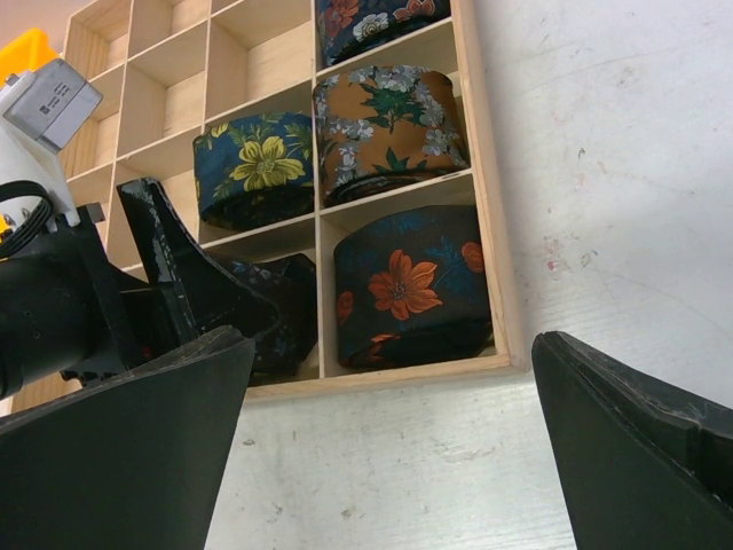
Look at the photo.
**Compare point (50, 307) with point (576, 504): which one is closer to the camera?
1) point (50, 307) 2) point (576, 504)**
2

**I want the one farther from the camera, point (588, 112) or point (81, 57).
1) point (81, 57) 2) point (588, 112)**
1

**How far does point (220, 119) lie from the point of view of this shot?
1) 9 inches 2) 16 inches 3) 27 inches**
2

